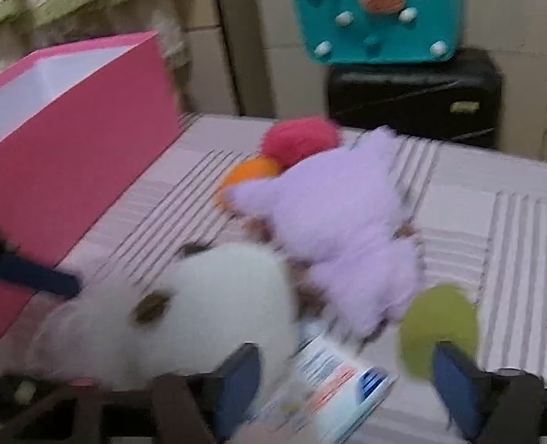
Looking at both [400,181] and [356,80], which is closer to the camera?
[400,181]

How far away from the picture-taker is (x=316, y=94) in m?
1.148

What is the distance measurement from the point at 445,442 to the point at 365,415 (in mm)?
40

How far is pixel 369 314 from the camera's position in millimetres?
227

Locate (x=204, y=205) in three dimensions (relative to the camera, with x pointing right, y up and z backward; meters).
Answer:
(-0.054, 0.013, -0.360)

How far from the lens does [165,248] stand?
32.7 cm

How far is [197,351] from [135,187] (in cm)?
25.2

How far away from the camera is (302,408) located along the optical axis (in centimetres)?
19.0

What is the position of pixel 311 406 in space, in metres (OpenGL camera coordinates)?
(0.015, -0.080, -0.190)

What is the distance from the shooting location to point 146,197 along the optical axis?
38.5 cm

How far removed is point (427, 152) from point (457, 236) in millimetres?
108

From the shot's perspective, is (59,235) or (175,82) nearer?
(59,235)

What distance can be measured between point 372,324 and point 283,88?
1026 mm

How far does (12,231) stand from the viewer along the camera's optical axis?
29.2cm

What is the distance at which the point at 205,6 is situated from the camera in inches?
48.26

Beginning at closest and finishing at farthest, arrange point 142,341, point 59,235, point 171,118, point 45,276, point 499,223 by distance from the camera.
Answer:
point 142,341, point 45,276, point 499,223, point 59,235, point 171,118

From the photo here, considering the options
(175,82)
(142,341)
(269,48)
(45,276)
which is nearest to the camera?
(142,341)

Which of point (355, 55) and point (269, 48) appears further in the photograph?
point (269, 48)

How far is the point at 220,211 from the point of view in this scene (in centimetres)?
34.9

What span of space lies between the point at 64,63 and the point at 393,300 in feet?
1.455

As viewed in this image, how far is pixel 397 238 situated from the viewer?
0.246m

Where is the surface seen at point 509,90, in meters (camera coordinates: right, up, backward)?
(0.542, 0.319, -0.960)

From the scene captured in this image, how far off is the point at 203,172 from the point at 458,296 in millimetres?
255
